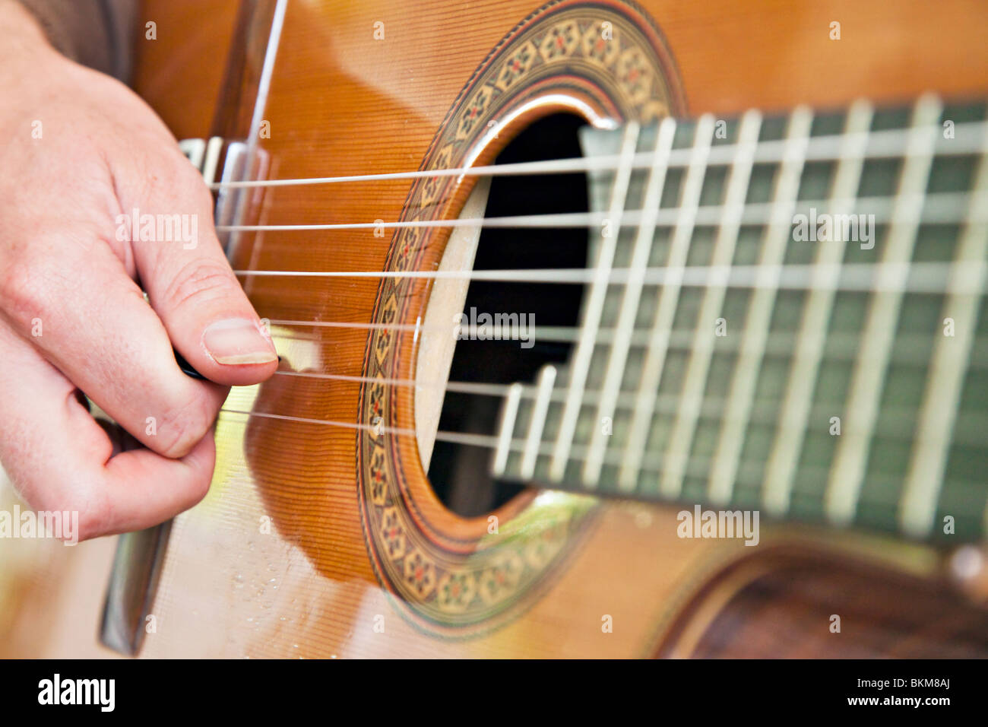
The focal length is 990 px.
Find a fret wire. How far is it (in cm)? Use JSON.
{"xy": [880, 319], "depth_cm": 13.4}
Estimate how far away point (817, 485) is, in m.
0.136
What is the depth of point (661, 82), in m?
0.170
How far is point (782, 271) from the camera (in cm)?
14.3
